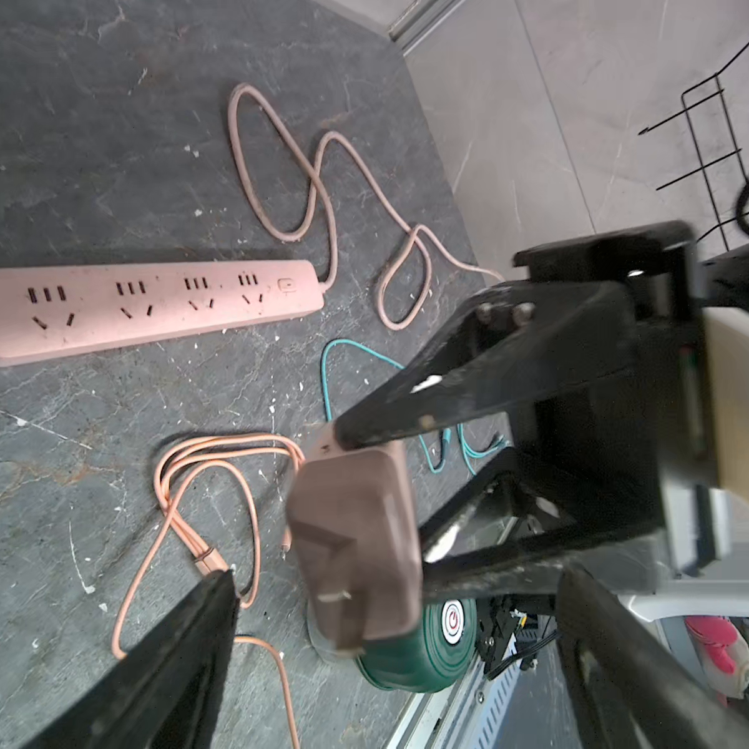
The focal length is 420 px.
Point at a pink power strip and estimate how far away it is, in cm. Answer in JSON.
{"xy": [41, 313], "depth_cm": 22.3}
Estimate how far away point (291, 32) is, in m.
0.488
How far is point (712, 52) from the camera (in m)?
0.542
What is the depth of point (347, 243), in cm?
47.5
